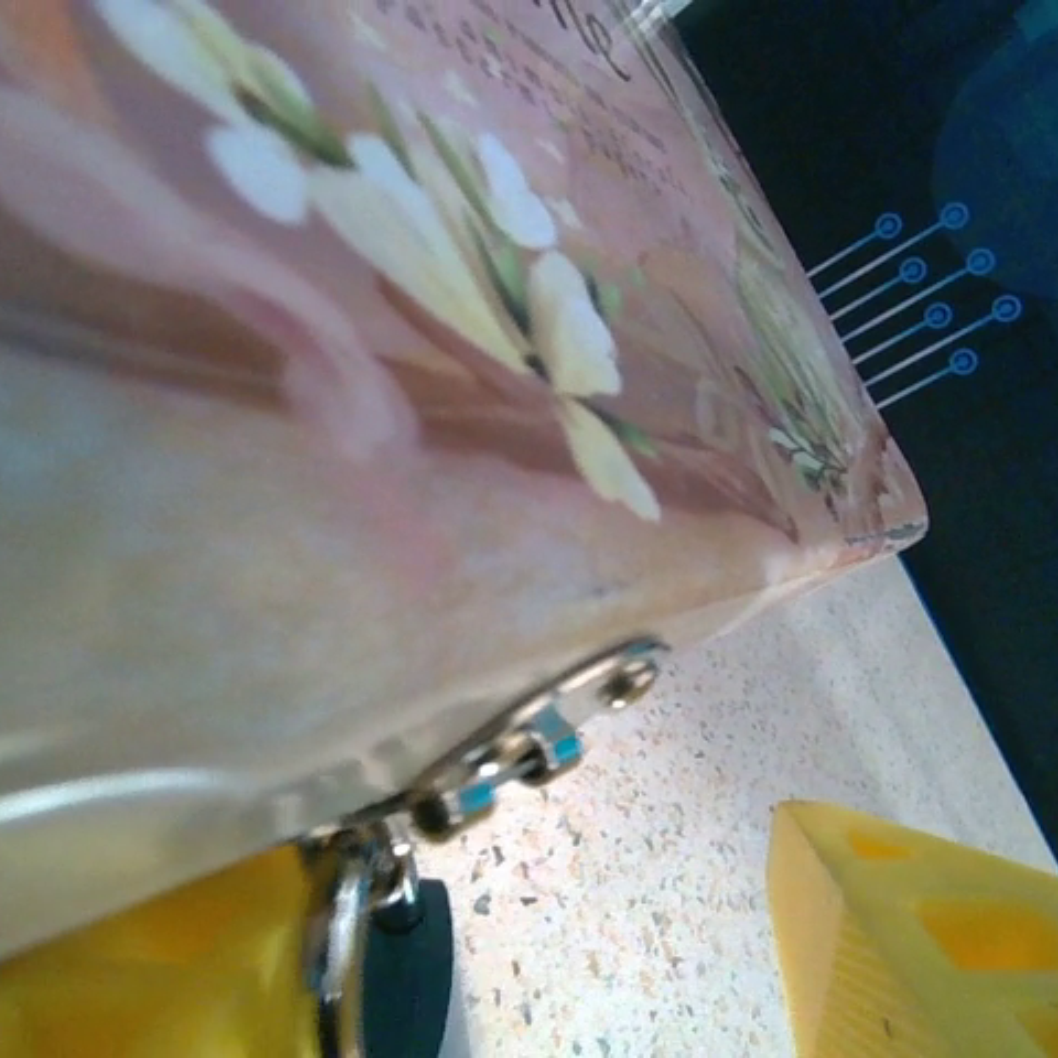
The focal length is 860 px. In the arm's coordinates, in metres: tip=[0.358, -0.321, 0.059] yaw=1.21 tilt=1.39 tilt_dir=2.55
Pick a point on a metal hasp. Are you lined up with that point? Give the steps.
Metal hasp: pixel (362, 871)
Where the gripper would land if it went straight down: (299, 944)
Error right in the picture ≈ -0.019 m, ignoring height (the point only appears right of the landing spot because of the viewpoint)
Error up in the picture ≈ -0.007 m, ignoring height (the point only appears above the landing spot because of the viewpoint)
Picture right, in the arm's axes = (cos(yaw), sin(yaw)) = (cos(1.21), sin(1.21)) = (0.353, 0.936)
Picture up, in the arm's axes = (-sin(yaw), cos(yaw)) = (-0.936, 0.353)
Move = error right × picture right + error up × picture up = -0.019 × (0.353, 0.936) + (-0.007) × (-0.936, 0.353) = (0.000, -0.020) m
New position = tip + move = (0.358, -0.321) + (0.000, -0.020) = (0.358, -0.341) m
Length of the move = √(0.000² + (-0.020)²) = 0.02000 m
Lined up (within 0.02 m)? 0.02000 ≥ 0.02, so no
